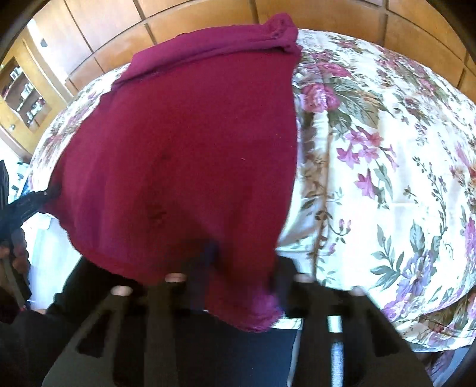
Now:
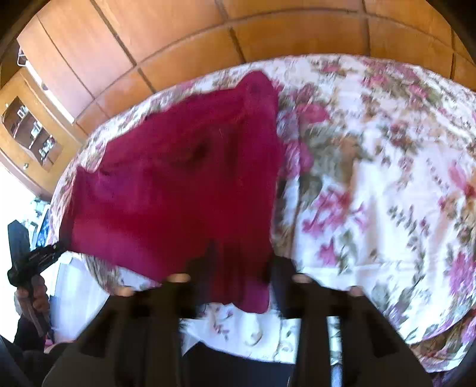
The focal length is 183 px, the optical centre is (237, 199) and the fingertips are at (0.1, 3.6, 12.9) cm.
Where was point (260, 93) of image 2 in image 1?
[288, 27]
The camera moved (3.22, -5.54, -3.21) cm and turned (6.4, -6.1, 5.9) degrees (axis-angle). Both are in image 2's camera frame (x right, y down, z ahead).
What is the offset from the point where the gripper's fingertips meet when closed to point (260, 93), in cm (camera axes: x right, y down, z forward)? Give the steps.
In image 1: (288, 27)
Lens distortion: too large to triangulate
Depth ≈ 20.6 cm
Right of the camera ≈ 2.9 cm
Down from the camera ≈ -13.5 cm
Offset = (right, down, depth) - fingertips = (2.9, -13.5, 20.6) - (0.1, 3.6, 12.9) = (2.8, -17.1, 7.7) cm
Between the fingers? no
